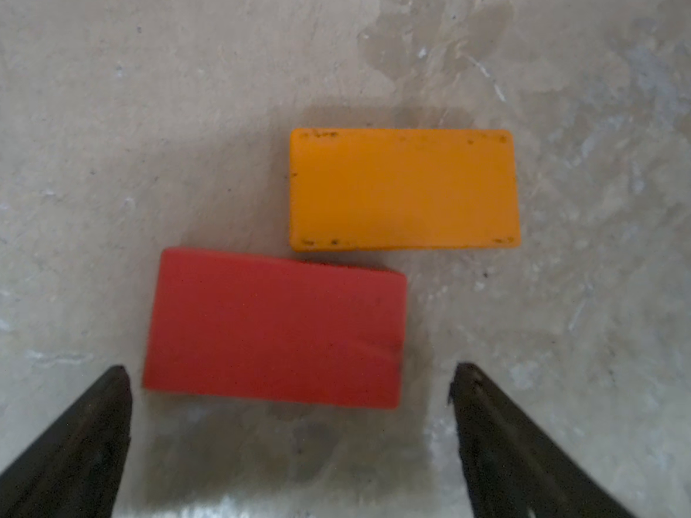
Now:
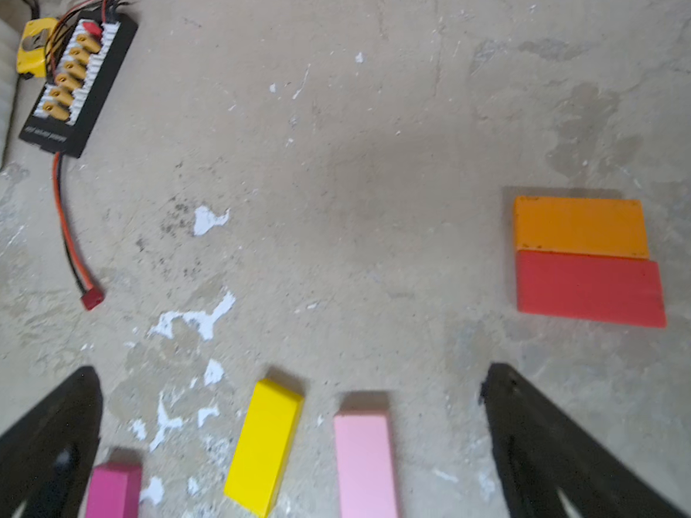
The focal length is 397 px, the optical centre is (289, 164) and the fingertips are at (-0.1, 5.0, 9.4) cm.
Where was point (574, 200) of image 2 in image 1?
[402, 133]
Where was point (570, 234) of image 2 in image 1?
[393, 201]
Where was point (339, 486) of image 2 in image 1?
out of view
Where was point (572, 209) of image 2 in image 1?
[399, 152]
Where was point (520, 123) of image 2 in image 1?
out of view
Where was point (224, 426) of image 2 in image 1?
out of view
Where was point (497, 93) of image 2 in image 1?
out of view
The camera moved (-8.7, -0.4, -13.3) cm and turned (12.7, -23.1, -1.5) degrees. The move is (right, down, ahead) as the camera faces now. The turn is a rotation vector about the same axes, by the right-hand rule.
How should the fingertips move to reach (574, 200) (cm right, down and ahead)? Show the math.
Match in image 1: (402, 133)
Lens distortion: small
Without the rotation = (402, 133) rotated by (-12.7, 23.1, 1.5) degrees = (613, 232)
Disparity in x = 613 - 574 = 39 px
Pixels from centre = 613 - 289 = 324 px
Depth = (focal length * move right - pixels from centre * move ahead) / disparity = (397 * (-8.7) - 324 * (-13.3)) / 39 = (-3453.9 - (-4309.2)) / 39 = 855.3 / 39 = 21.9 cm
Right of the camera = (x - centre x) * depth / focal length = (574 - 289) * 21.9 / 397 = 15.7 cm
Down from the camera = (y - centre y) * depth / focal length = (200 - 164) * 21.9 / 397 = 2.0 cm
From the fingertips = (right, down, depth) - fingertips = (15.7, 2.0, 21.9) - (-0.1, 5.0, 9.4) = (15.8, -3.0, 12.5) cm
Between the fingers? no
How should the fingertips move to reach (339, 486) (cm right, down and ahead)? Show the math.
Match in image 1: out of view, so can't triangulate
Estimated depth: about 21.0 cm
Right of the camera: about 2.6 cm
Down from the camera: about 16.0 cm
From the fingertips = (right, down, depth) - fingertips = (2.6, 16.0, 21.0) - (-0.1, 5.0, 9.4) = (2.7, 11.0, 11.6) cm
Between the fingers? no
